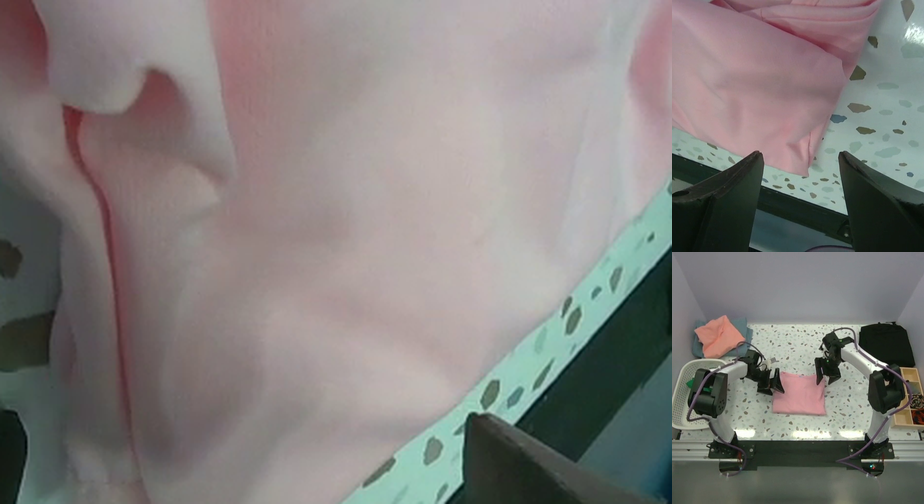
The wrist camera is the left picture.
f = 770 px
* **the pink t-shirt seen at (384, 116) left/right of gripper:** Right
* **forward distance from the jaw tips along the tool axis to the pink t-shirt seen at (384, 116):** 5.2cm
